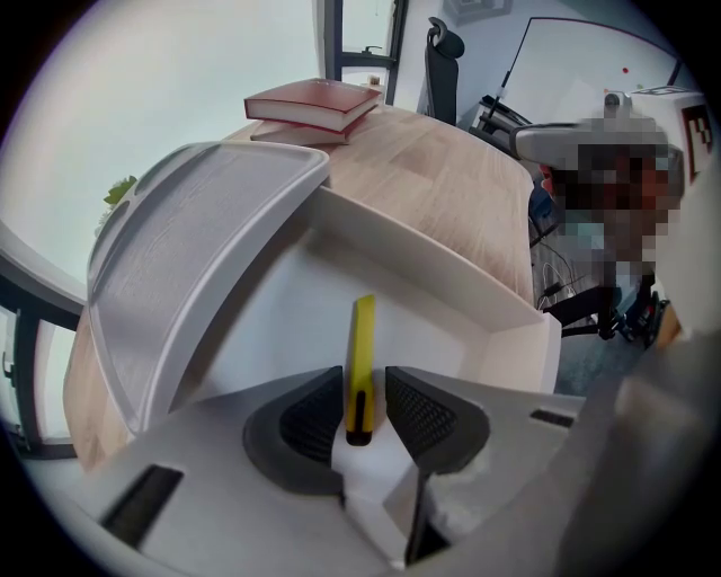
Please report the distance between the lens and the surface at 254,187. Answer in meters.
0.082 m

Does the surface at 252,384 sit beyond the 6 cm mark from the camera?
yes

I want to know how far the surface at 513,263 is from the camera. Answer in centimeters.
17.1 cm

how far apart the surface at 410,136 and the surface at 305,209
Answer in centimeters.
32.5 cm

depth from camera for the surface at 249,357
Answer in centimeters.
10.3 cm

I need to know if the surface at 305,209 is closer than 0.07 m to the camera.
no

